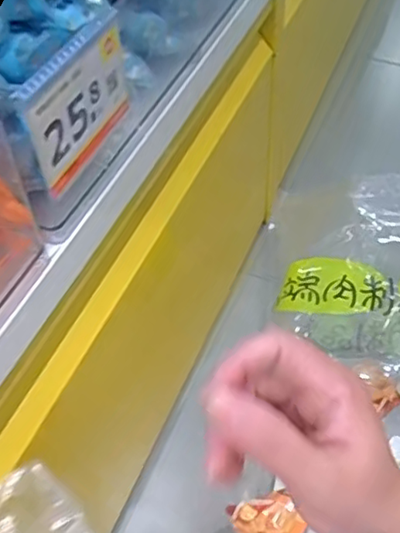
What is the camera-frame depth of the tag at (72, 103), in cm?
33.6
